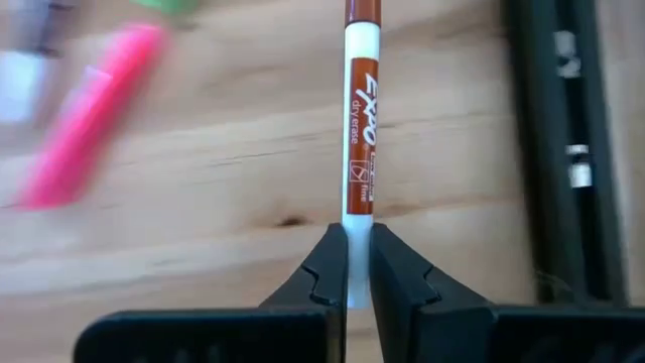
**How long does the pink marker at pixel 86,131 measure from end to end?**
8.6 centimeters

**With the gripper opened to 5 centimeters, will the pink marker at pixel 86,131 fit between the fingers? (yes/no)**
Yes

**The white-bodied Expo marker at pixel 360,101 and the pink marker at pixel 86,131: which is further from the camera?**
The pink marker

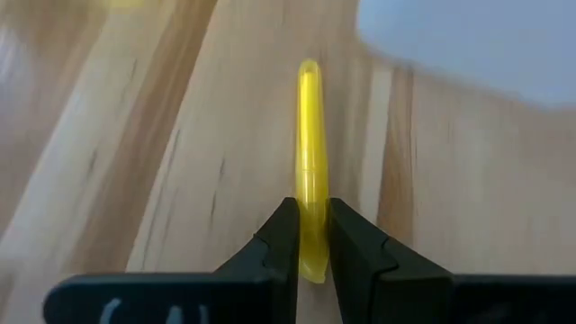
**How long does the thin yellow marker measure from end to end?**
7.3 centimeters

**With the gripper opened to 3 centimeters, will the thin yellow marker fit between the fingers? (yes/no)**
Yes

